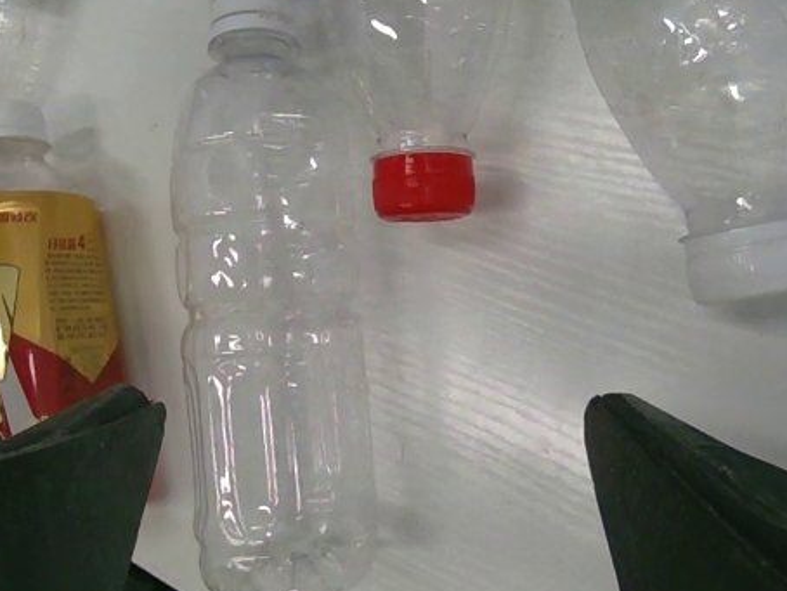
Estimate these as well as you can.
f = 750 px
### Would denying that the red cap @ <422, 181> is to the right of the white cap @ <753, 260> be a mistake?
no

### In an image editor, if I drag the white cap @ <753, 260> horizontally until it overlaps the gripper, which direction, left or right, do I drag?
left

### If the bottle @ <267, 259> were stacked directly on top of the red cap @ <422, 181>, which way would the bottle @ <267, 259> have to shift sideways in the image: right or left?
right

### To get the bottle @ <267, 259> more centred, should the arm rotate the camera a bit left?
yes

